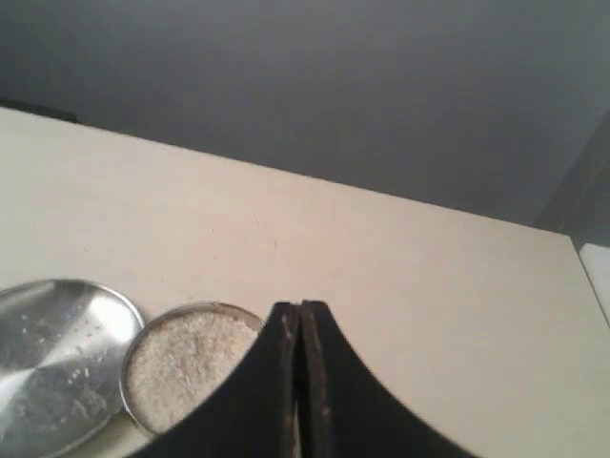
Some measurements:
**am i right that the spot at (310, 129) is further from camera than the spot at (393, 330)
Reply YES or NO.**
YES

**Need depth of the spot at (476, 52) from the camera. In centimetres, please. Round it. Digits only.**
86

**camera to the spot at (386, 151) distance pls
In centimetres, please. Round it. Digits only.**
101

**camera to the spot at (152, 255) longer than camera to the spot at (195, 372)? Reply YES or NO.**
YES

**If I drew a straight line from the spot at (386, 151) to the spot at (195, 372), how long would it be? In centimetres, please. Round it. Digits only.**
71

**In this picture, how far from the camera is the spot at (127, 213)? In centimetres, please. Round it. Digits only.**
64

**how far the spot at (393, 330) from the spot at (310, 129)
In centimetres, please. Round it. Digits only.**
56

